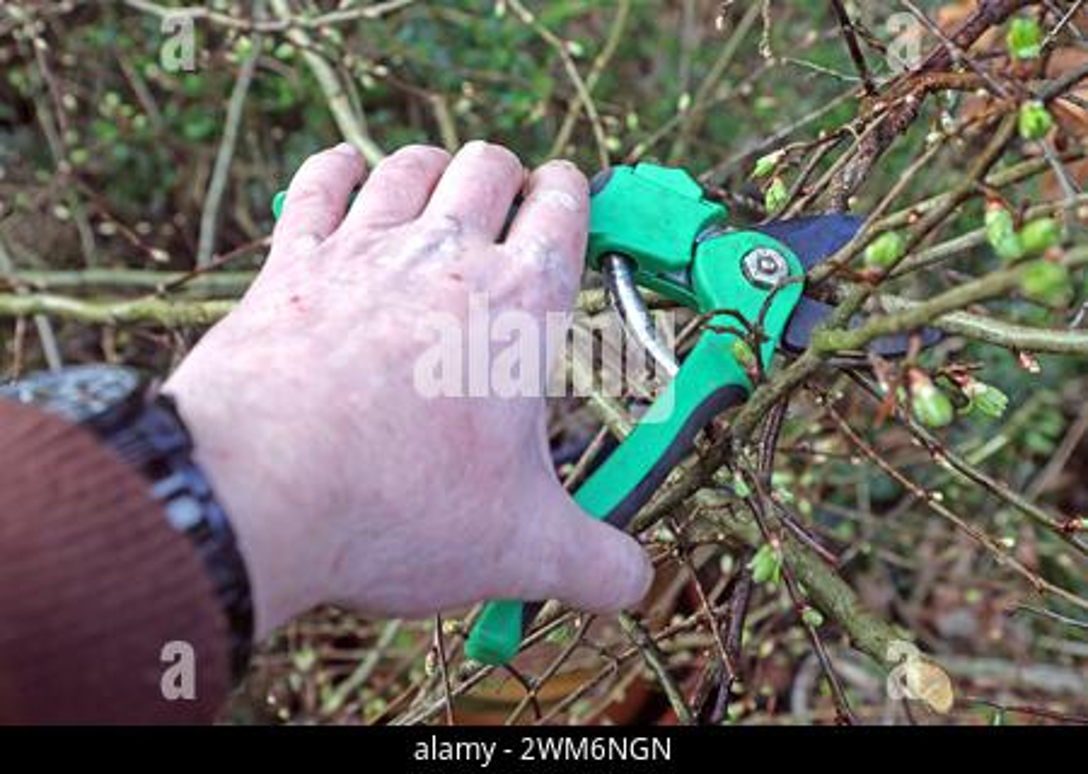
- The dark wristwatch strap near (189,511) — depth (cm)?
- 48.1 centimeters
